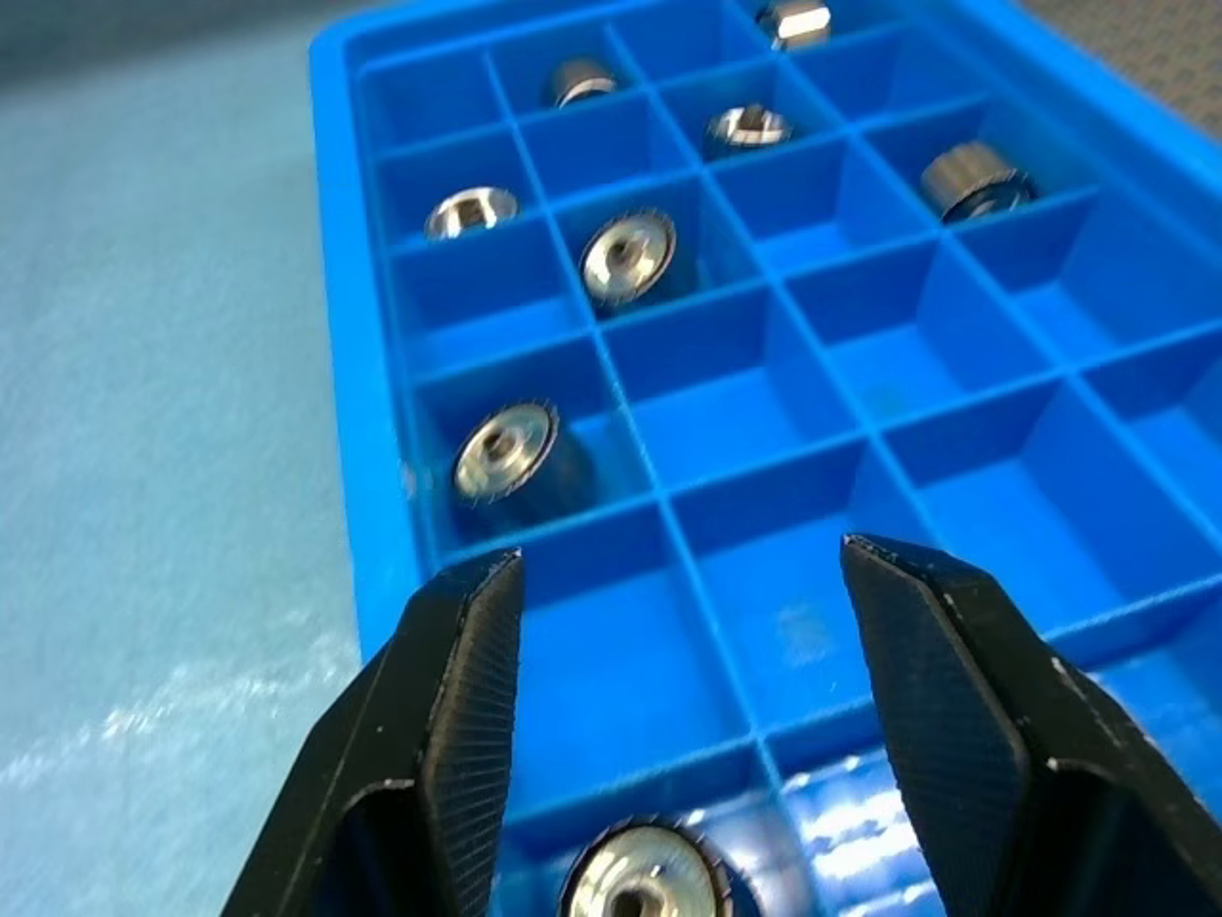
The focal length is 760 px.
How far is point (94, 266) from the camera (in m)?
0.346
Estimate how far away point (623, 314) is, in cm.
22.3
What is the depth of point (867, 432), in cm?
17.8
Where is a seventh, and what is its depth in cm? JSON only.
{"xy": [648, 883], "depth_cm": 13.8}
